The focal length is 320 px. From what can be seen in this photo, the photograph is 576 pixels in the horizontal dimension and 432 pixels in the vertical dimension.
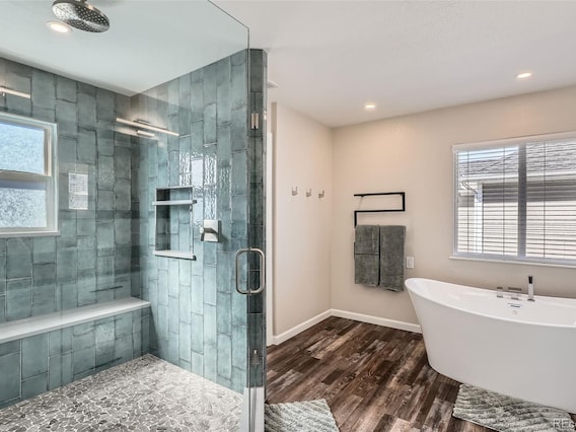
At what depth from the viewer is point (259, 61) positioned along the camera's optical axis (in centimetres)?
223

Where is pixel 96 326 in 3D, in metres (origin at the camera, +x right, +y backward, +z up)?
(-1.37, -2.30, -0.79)

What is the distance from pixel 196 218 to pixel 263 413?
4.51 ft

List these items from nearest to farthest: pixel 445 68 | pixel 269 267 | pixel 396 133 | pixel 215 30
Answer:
pixel 215 30 < pixel 445 68 < pixel 269 267 < pixel 396 133

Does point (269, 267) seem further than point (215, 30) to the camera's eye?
Yes

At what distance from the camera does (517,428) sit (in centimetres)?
189

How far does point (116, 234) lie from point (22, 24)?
4.57 ft

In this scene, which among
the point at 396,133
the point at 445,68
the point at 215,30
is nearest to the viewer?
the point at 215,30

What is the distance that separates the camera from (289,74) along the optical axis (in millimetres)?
2596

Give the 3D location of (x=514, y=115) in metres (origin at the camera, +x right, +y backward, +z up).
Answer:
(2.17, -2.98, 0.97)

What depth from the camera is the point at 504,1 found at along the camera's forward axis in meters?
1.70

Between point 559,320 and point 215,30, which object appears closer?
point 215,30

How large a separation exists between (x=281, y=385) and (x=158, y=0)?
8.91 ft

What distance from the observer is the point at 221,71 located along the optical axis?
222 cm

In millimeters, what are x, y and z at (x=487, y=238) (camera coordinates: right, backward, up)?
(2009, -3146, -229)

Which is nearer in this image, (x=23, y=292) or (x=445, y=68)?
(x=23, y=292)

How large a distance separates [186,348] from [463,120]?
11.0 feet

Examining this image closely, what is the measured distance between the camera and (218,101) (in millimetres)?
2236

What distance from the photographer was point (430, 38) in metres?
2.05

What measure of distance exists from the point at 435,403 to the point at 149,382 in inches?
79.1

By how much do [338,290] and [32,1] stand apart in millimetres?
3771

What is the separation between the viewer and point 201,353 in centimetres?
231

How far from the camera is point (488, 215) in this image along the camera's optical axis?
3.15 metres
